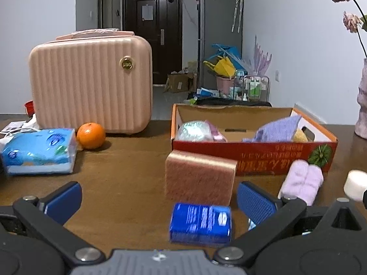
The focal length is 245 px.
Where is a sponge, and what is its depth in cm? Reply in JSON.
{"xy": [199, 177], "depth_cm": 32.7}
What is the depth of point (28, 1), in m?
2.386
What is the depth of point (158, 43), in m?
4.642
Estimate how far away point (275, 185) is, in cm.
38.3
